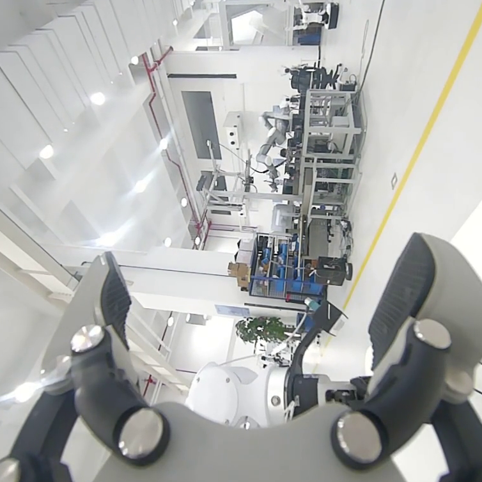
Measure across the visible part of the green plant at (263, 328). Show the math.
Real size ≈ 114.7 cm
Edges: (235, 331), (288, 327)
Apparent size = √((288 - 235)² + (331 - 327)²) = 53 px
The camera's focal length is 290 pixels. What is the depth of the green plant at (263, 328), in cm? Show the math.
Depth = focal length × real size / apparent size = 290 × 114.7 / 53 = 627.6 cm
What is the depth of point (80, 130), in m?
5.453
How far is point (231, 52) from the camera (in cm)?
762.8
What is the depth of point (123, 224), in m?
6.526
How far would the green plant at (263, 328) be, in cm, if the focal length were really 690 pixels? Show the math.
Depth = focal length × real size / apparent size = 690 × 114.7 / 53 = 1493.3 cm
